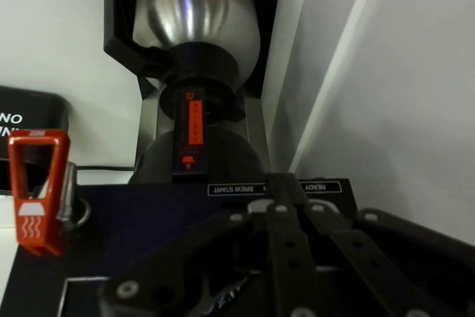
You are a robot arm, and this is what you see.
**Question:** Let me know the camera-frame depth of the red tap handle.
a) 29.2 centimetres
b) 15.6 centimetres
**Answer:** b

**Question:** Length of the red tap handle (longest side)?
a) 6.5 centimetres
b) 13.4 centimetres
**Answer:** a

